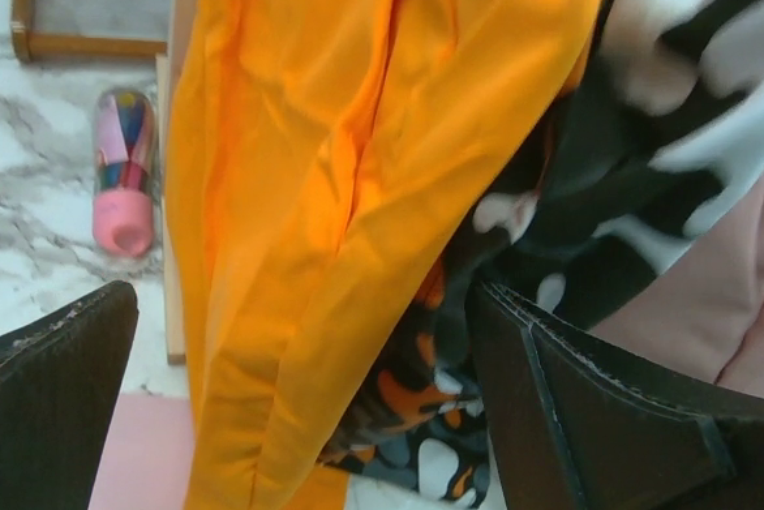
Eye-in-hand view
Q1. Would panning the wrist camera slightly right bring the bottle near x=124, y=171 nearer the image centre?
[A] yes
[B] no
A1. [B]

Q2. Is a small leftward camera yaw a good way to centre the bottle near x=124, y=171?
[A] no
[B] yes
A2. [B]

